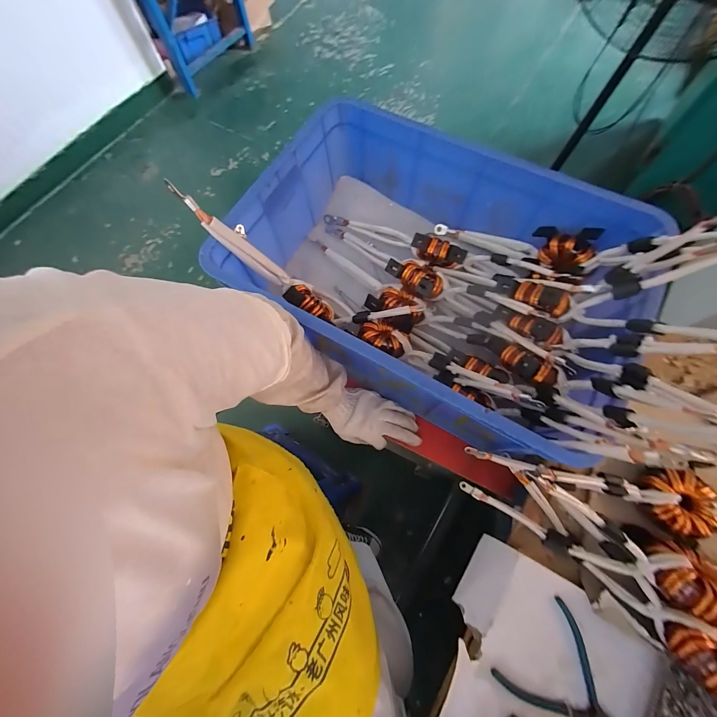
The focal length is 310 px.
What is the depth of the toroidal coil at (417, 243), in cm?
63.1
